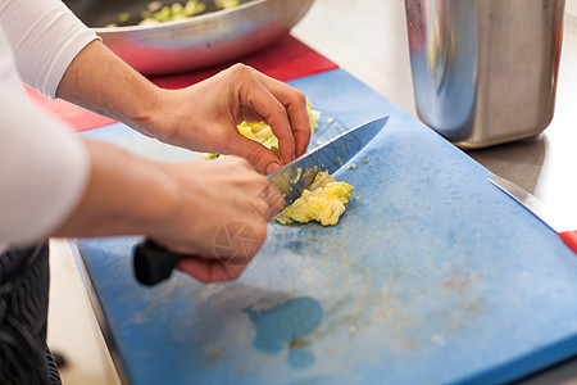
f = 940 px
> How far does the camera sit from the chef's knife located at (282, 181)? Give it in centimeters. Return JSON.
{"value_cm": 93.0}
> From the image, estimate how long the chef's knife located at (282, 181) really is. Give it in centimeters. Return JSON.
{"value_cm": 30.0}
